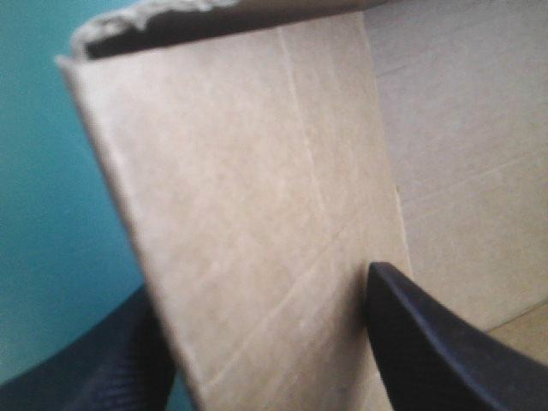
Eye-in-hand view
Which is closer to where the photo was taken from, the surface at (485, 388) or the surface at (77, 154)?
the surface at (485, 388)
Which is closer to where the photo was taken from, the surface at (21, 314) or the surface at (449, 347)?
the surface at (449, 347)
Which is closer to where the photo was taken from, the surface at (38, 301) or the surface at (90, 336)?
the surface at (90, 336)
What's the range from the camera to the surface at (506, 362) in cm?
around 7.0 cm
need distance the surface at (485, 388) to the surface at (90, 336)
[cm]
around 7.0 cm
